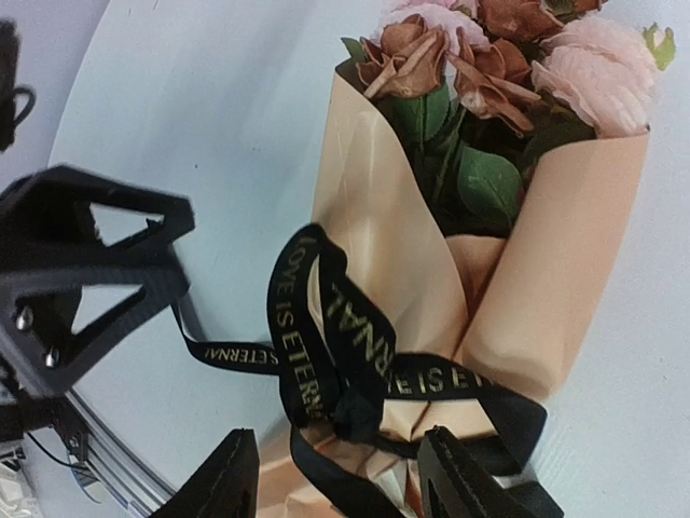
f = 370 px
Q1. If this image were split down the middle into two tiles, which tile would hold the green leaf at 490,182, right or left?
A1. Right.

Q2. If you push the green leaf sideways from its left side, as seen from the camera, does it move toward the gripper or away from the gripper?
A2. Away from the gripper.

Q3. To put the pale paper at 515,301 at the image centre by sliding the object itself, should it move right or left?
A3. Left.

